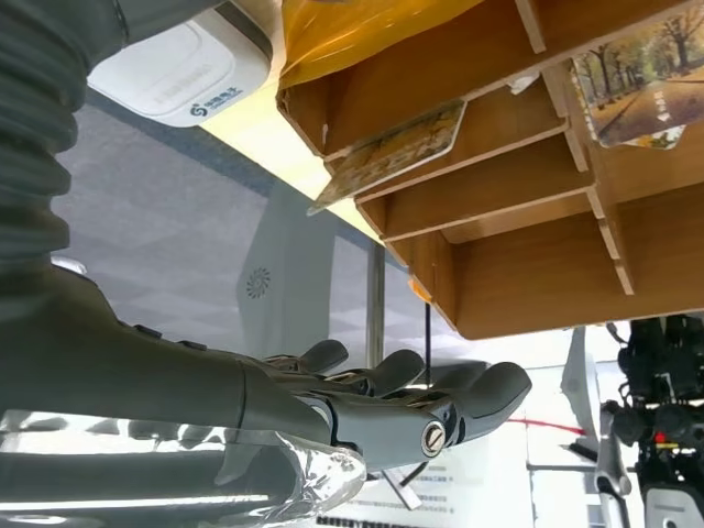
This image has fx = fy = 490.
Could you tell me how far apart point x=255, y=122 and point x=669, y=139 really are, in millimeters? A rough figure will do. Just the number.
238

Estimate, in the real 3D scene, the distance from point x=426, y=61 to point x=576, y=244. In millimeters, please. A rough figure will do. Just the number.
132

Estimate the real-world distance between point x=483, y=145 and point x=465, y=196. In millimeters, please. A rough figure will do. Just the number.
32

